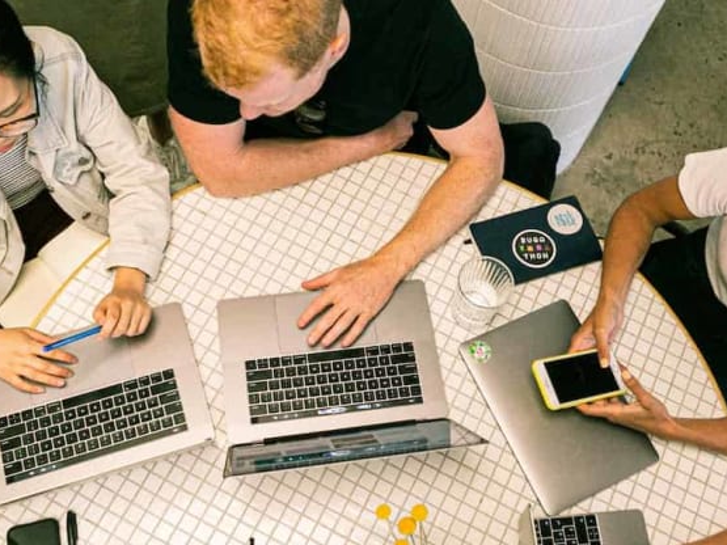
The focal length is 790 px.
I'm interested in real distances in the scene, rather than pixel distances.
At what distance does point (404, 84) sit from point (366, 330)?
466 millimetres

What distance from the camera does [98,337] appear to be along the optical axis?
1.34 metres

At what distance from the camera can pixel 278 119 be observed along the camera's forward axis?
1607mm

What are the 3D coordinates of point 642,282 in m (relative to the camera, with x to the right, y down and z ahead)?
(0.53, 0.02, 1.48)

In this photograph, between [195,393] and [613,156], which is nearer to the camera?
[195,393]

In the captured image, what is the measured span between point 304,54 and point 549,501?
82cm

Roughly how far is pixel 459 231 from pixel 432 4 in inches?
16.3

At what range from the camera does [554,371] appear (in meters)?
1.36

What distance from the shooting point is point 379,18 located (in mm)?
1369

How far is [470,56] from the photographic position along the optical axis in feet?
4.71

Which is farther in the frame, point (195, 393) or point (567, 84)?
point (567, 84)

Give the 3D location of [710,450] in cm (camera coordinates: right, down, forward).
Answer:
(59, 30, 135)

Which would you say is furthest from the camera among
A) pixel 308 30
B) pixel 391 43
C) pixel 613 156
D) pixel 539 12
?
pixel 613 156

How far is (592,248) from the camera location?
149cm

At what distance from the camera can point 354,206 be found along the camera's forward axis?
1.53 m

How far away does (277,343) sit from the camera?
136cm

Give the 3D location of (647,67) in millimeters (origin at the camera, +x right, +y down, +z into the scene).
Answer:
(972, -701, 2688)

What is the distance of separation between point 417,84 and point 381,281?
1.23 ft

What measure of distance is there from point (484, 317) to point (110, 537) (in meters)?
0.72

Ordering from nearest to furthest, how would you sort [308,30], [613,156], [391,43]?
[308,30]
[391,43]
[613,156]

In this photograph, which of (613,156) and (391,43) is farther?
(613,156)

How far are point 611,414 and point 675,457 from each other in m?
0.14

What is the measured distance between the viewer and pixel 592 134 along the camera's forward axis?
2.58 meters
